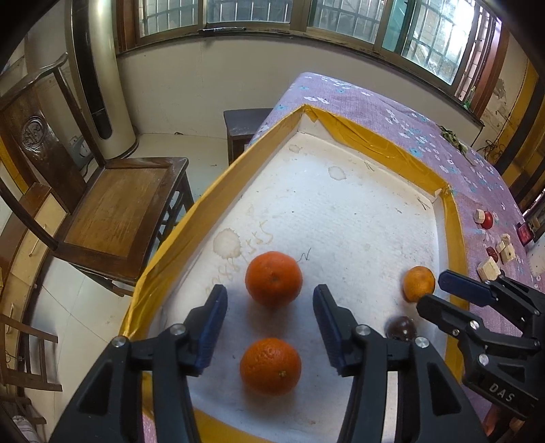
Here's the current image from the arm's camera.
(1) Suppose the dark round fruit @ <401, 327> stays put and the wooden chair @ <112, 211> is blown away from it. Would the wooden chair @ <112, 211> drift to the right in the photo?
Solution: No.
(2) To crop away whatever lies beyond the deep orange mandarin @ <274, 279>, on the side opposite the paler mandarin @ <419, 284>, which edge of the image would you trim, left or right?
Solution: Left.
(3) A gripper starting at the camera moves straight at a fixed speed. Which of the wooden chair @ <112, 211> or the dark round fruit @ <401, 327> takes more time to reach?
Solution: The wooden chair.
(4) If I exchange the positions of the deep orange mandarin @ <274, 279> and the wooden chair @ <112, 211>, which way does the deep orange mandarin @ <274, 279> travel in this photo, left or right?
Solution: Left.
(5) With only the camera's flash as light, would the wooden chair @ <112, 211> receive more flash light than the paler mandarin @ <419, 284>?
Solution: No.
